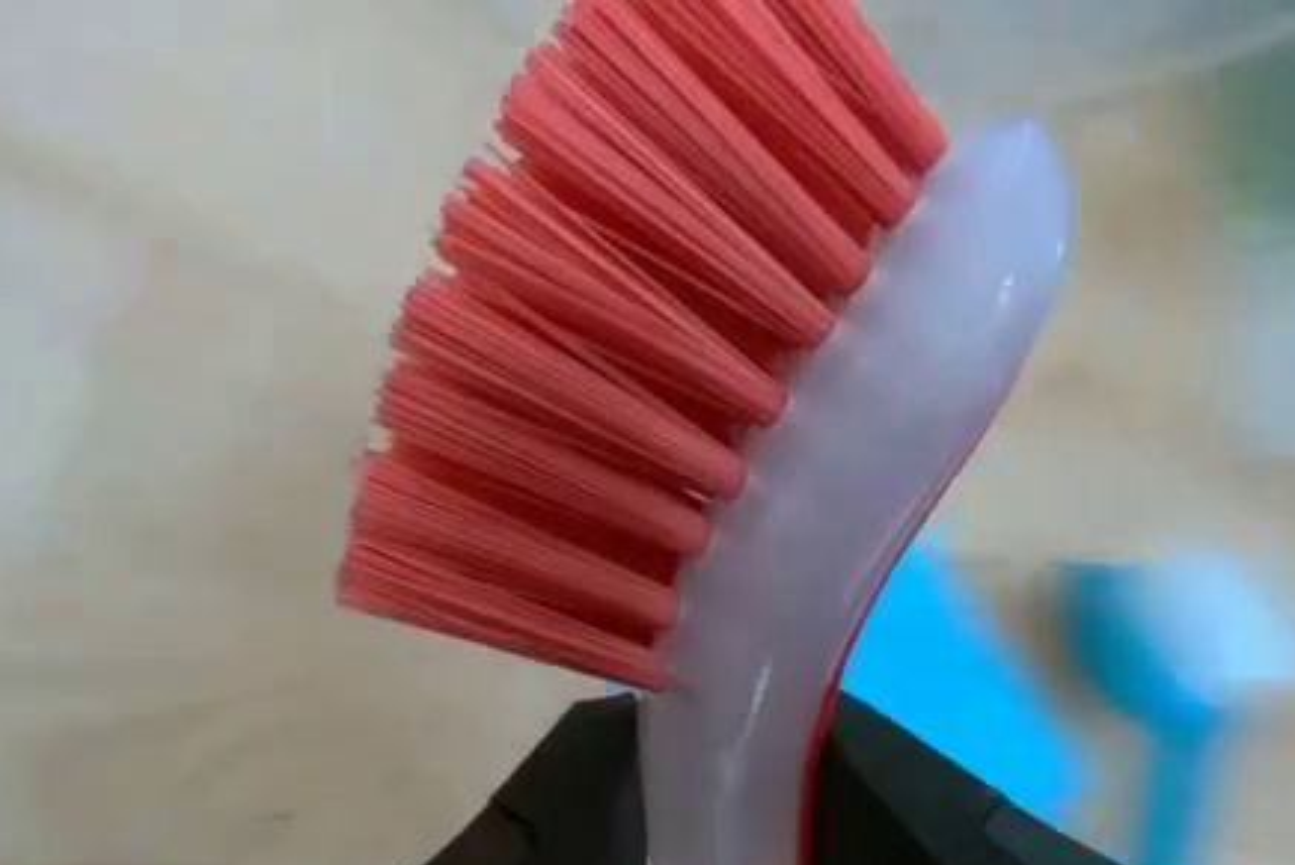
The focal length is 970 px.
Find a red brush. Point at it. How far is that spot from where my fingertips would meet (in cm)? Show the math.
Where the fingertips would meet: pixel (703, 713), depth ≈ 11.0 cm
Red brush: pixel (720, 325), depth ≈ 7.5 cm
Ahead = object depth - fingertip depth = 7.5 - 11.0 = -3.5 cm
Right of the fingertips ≈ -0.2 cm
Down from the fingertips ≈ -3.6 cm
Total distance = √(ahead² + right² + down²) = √((-3.5)² + (-0.2)² + (-3.6)²) = 5.0 cm
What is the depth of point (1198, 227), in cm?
27.2
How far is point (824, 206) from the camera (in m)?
0.07
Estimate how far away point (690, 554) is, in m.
0.08
